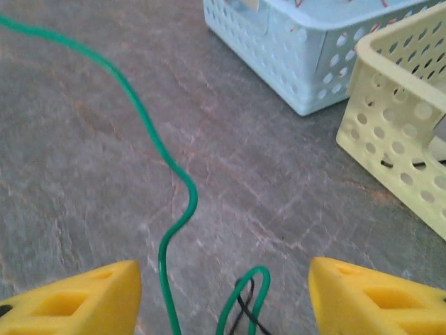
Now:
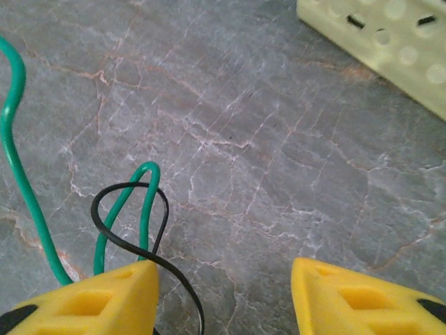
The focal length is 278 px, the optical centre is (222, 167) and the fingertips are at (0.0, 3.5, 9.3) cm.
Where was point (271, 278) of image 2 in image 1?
out of view
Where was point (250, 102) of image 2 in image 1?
[298, 209]
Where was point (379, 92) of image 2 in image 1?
[401, 216]
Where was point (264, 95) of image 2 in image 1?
[309, 204]
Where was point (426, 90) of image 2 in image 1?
[439, 223]
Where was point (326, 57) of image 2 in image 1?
[359, 180]
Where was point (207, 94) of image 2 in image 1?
[263, 197]
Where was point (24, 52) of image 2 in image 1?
[112, 134]
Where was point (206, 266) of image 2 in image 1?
out of view
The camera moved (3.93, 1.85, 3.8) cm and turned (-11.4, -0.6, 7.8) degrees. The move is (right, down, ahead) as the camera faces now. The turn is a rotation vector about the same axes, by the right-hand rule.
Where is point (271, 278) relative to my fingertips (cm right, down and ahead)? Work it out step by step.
Same point in image 1: out of view, so can't triangulate
Depth by eye ≈ 11.2 cm
Right of the camera = (x - centre x) * depth / focal length = (271 - 222) * 11.2 / 278 = 2.0 cm
Down from the camera = (y - centre y) * depth / focal length = (278 - 167) * 11.2 / 278 = 4.5 cm
From the fingertips = (right, down, depth) - fingertips = (2.0, 4.5, 11.2) - (0.0, 3.5, 9.3) = (2.0, 1.0, 1.9) cm
If I closed now, would that point be between the fingertips? maybe
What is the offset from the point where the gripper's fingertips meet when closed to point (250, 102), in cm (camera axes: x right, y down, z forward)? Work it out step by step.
Same point in image 1: (298, 209)
Lens distortion: small
With the camera's turn undone = (298, 209) rotated by (11.4, 0.6, -7.8) degrees = (302, 143)
Shift in x = 302 - 250 = 52 px
Pixels from centre = 302 - 222 = 80 px
Depth = (focal length * move right - pixels from centre * move ahead) / shift = (278 * 3.93 - 80 * 3.8) / 52 = (1092.54 - 304) / 52 = 788.54 / 52 = 15.2 cm
Right of the camera = (x - centre x) * depth / focal length = (250 - 222) * 15.2 / 278 = 1.5 cm
Down from the camera = (y - centre y) * depth / focal length = (102 - 167) * 15.2 / 278 = -3.6 cm
From the fingertips = (right, down, depth) - fingertips = (1.5, -3.6, 15.2) - (0.0, 3.5, 9.3) = (1.5, -7.1, 5.9) cm
If I closed now, would that point be between the fingertips? no
